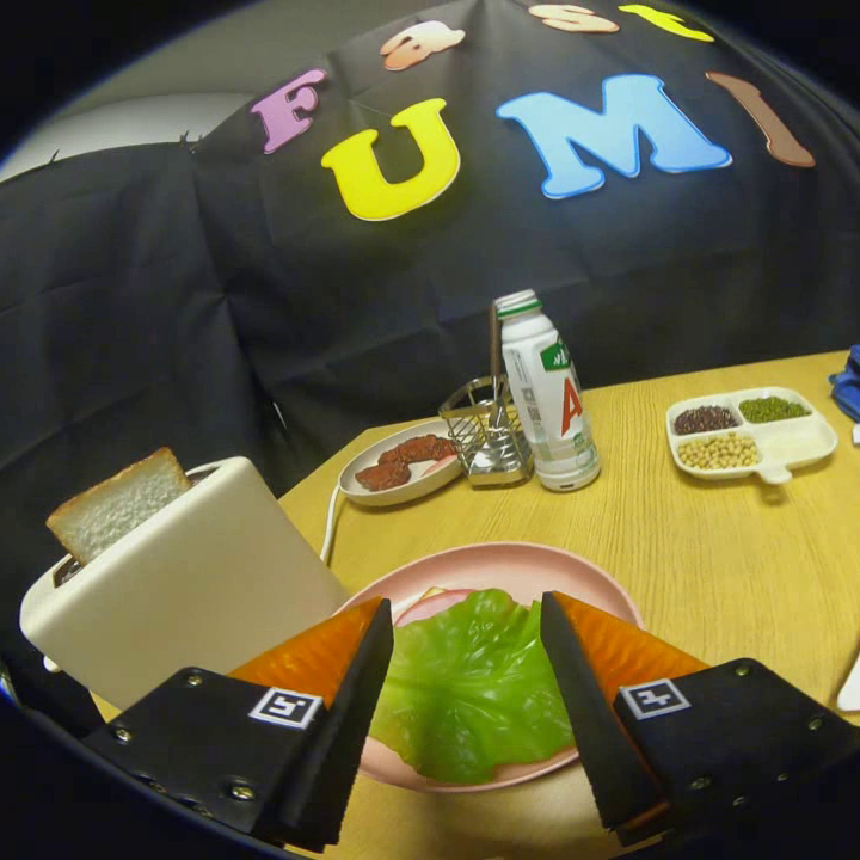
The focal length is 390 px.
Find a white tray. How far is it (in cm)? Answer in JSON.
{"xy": [797, 440], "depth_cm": 24.7}
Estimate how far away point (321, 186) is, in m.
0.665
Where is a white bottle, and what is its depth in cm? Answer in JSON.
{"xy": [536, 360], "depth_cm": 30.1}
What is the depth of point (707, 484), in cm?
27.8
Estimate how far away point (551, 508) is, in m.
0.336
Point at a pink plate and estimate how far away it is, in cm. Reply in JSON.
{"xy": [527, 569], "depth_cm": 24.7}
